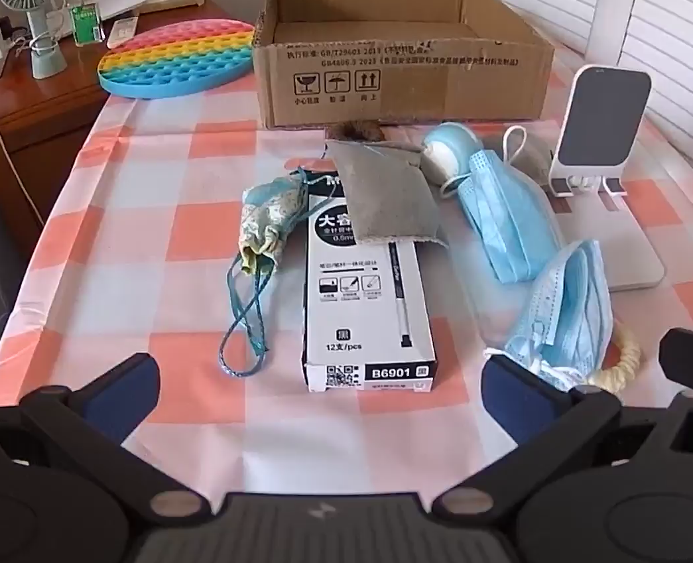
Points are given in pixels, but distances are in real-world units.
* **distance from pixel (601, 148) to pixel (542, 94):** 11.1 centimeters
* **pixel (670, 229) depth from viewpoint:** 32.7 centimeters
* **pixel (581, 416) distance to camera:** 8.3 centimeters
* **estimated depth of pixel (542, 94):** 39.5 centimeters
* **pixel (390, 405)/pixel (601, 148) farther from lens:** Pixel (601, 148)
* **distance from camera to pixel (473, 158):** 30.1 centimeters
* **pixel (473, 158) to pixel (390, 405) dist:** 16.3 centimeters
